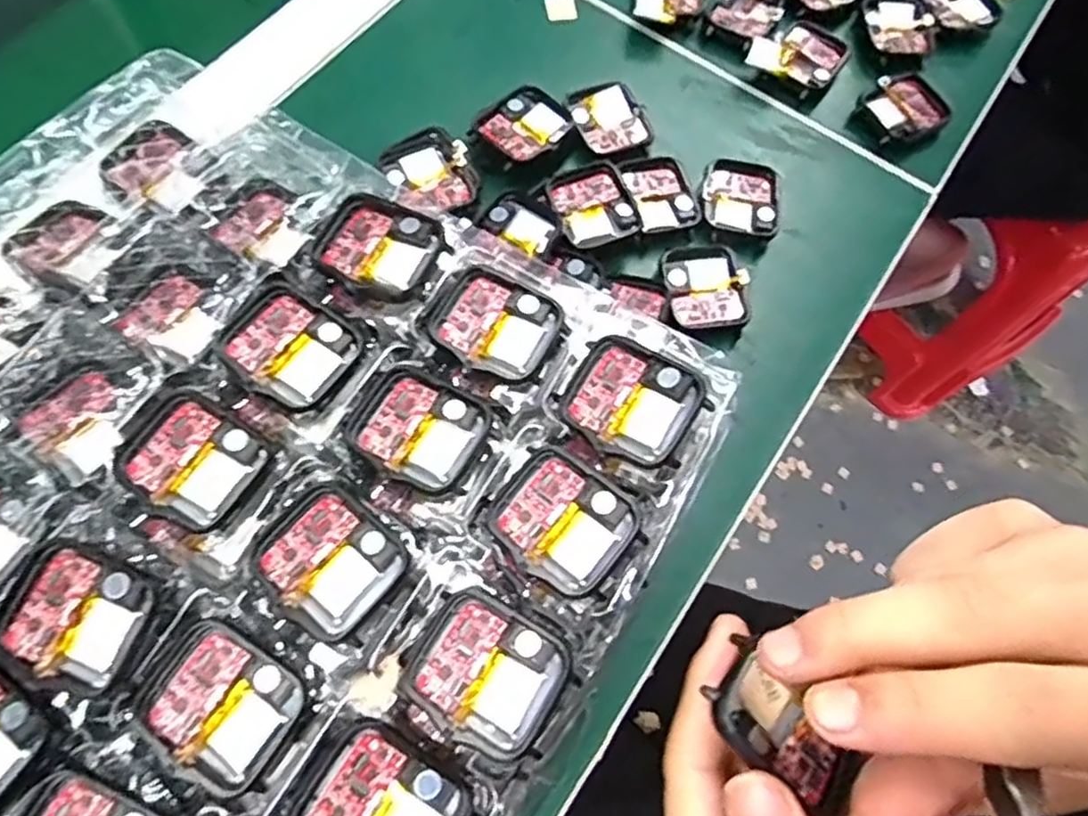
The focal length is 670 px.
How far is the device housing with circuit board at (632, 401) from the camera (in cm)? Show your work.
Edge pixels: (580, 370), (684, 433)
True size ≈ 4.2 cm
Size in the image = √((684 - 580)² + (433 - 370)²) = 122 px
Depth = focal length × true size / size in the image = 670 × 4.2 / 122 = 23.1 cm
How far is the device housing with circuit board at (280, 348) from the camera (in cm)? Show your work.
Edge pixels: (240, 315), (333, 386)
True size ≈ 4.1 cm
Size in the image = √((333 - 240)² + (386 - 315)²) = 117 px
Depth = focal length × true size / size in the image = 670 × 4.1 / 117 = 23.5 cm
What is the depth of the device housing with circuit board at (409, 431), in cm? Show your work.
Edge pixels: (369, 401), (470, 462)
True size ≈ 4.0 cm
Size in the image = √((470 - 369)² + (462 - 401)²) = 118 px
Depth = focal length × true size / size in the image = 670 × 4.0 / 118 = 22.7 cm
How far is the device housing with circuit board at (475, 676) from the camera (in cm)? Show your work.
Edge pixels: (421, 642), (550, 712)
True size ≈ 4.4 cm
Size in the image = √((550 - 421)² + (712 - 642)²) = 147 px
Depth = focal length × true size / size in the image = 670 × 4.4 / 147 = 20.1 cm
